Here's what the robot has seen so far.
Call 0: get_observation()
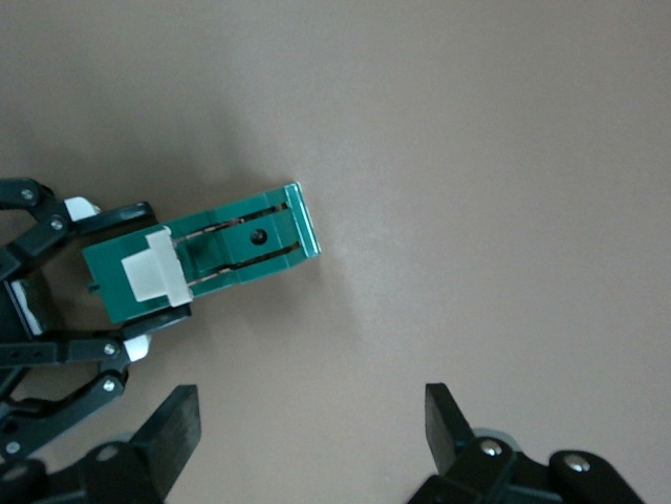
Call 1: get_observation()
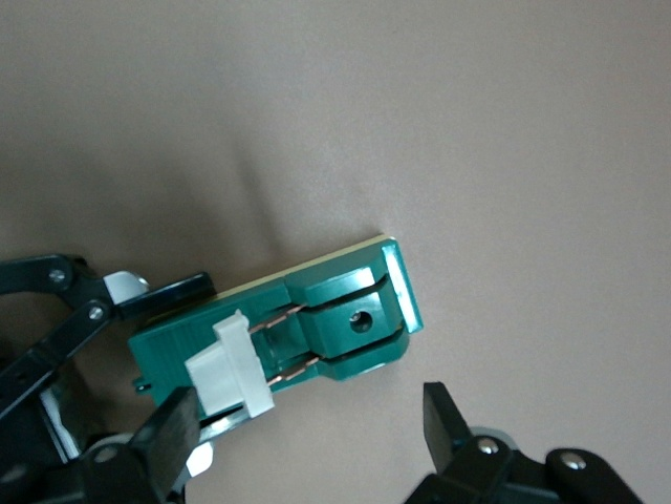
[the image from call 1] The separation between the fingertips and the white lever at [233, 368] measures 3.6 cm.
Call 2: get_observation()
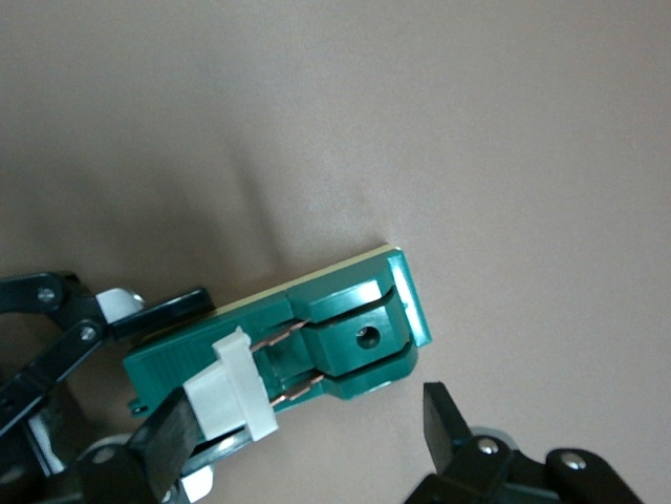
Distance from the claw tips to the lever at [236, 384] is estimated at 3.7 cm.
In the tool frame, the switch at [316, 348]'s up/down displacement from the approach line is 2.5 cm up.
